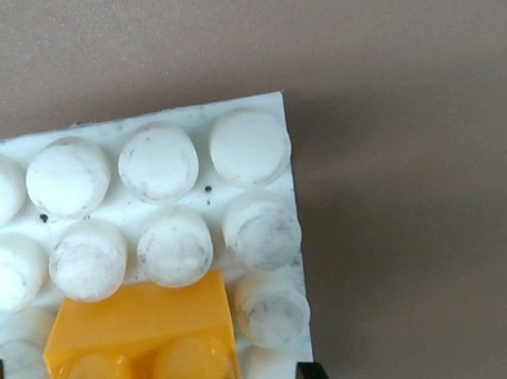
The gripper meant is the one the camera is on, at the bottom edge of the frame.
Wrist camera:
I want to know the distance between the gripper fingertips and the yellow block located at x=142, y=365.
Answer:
About 0.7 cm.
